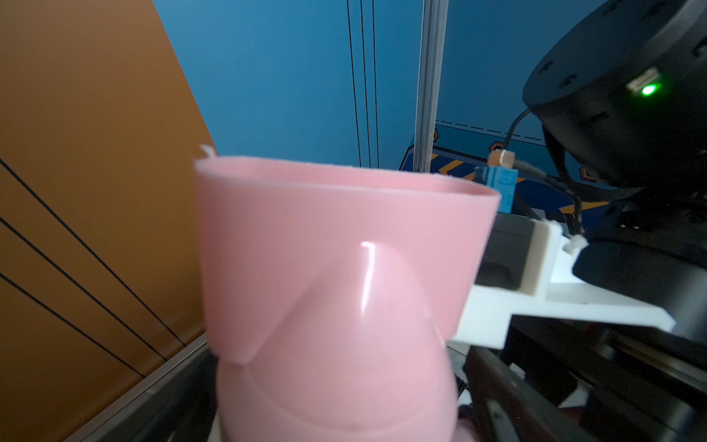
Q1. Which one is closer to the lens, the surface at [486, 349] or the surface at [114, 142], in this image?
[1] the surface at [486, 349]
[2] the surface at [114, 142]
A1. [1]

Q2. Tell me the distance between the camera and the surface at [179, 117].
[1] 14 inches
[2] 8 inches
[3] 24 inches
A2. [1]

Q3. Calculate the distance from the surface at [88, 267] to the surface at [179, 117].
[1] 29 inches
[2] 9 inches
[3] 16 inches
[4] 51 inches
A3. [2]

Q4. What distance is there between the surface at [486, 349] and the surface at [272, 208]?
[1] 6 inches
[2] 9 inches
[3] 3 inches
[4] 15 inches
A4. [3]

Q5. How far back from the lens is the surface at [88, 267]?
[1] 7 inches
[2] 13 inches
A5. [2]

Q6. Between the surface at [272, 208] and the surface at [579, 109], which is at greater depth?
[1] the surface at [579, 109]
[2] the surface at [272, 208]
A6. [1]

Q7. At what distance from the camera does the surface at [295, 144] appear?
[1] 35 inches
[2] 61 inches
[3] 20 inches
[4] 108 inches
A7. [3]

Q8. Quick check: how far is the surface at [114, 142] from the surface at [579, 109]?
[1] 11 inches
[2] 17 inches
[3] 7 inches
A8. [2]

